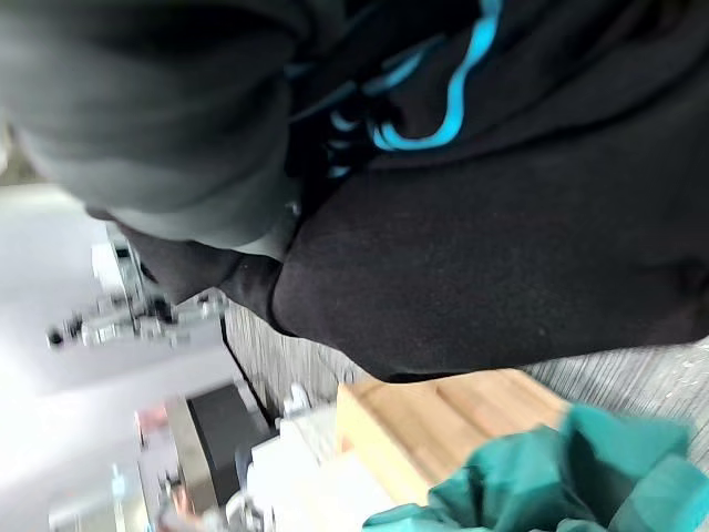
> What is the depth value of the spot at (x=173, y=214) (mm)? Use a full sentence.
The spot at (x=173, y=214) sits 80 mm from the camera.
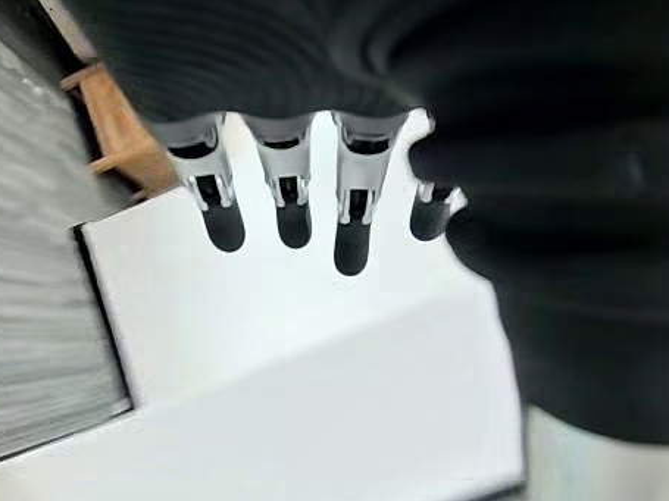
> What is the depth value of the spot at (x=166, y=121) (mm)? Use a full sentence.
The spot at (x=166, y=121) sits 89 mm from the camera.
